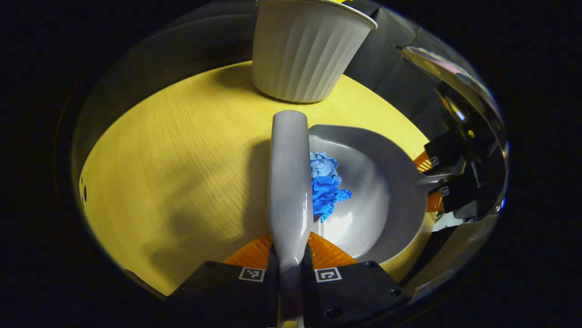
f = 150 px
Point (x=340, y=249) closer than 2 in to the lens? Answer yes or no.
no

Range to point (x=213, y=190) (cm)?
approximately 16.1 cm

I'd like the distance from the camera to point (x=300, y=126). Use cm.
approximately 13.5 cm

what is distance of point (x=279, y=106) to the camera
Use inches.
approximately 9.9 in

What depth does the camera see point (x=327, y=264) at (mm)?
approximately 76 mm

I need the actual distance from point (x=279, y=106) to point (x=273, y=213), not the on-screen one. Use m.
approximately 0.225 m

